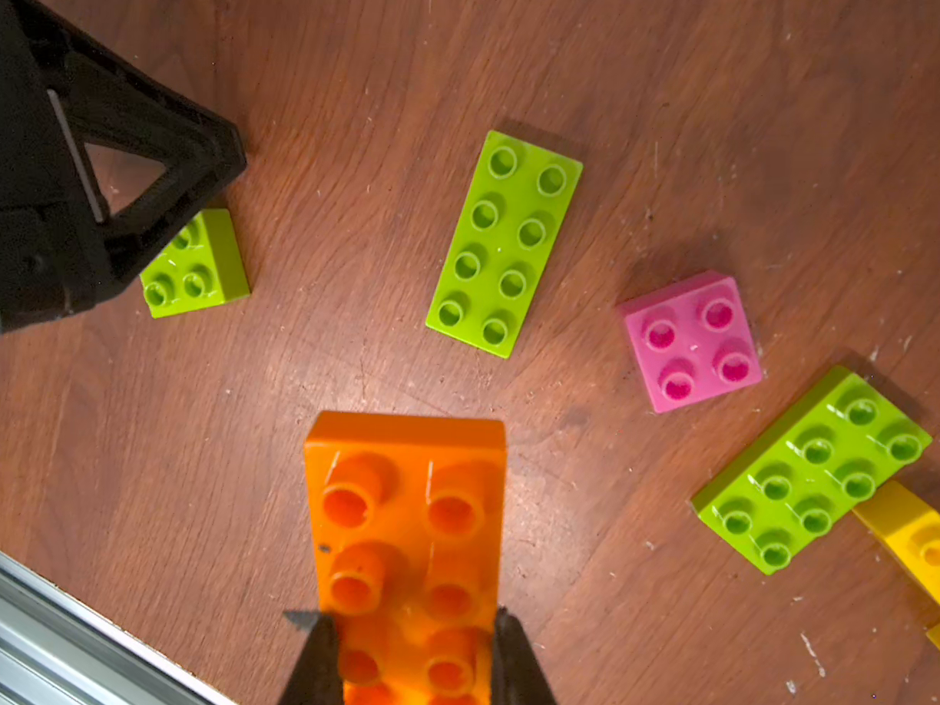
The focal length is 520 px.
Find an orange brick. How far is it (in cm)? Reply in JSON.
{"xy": [402, 477], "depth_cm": 8.4}
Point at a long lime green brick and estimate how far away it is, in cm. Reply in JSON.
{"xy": [525, 180], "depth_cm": 16.3}
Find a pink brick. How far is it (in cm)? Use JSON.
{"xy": [689, 333], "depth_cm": 15.4}
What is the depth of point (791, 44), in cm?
15.0
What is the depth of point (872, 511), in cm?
16.8
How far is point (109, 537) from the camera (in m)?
0.25
